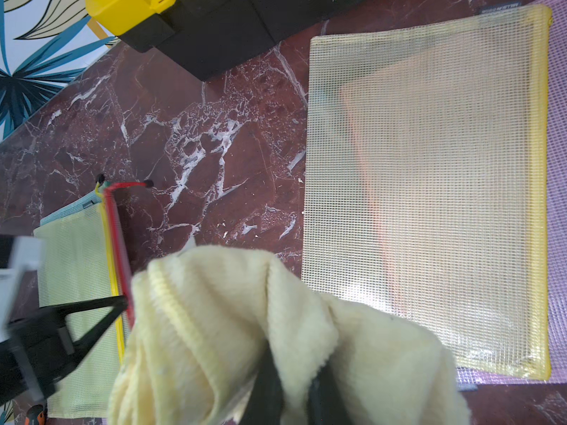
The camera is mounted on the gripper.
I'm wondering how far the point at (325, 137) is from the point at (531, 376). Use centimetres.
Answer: Just about 31.2cm.
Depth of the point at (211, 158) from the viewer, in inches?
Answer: Approximately 14.6in.
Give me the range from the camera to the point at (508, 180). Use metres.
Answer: The depth is 0.233m.
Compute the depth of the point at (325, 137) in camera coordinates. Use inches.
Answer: Maybe 12.0in.
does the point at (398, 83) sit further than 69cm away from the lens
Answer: No
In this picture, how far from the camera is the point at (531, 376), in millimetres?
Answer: Looks like 221mm.
